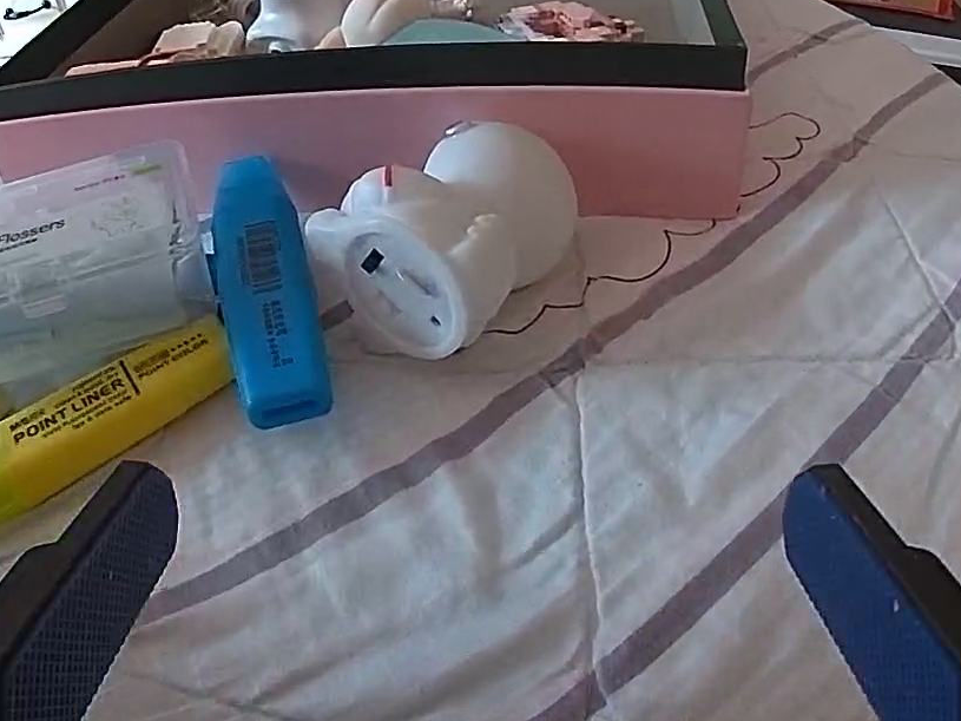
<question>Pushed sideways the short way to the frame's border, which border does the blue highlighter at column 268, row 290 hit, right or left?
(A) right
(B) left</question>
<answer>(B) left</answer>
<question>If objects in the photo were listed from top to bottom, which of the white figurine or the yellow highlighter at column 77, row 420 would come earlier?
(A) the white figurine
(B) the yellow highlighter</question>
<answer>(A) the white figurine</answer>
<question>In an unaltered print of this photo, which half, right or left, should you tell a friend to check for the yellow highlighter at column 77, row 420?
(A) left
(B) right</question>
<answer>(A) left</answer>
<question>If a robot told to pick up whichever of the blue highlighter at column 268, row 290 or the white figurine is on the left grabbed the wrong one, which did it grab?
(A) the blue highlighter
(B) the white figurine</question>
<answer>(B) the white figurine</answer>
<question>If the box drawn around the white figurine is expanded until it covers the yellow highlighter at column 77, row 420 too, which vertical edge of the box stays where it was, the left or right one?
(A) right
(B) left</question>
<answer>(A) right</answer>
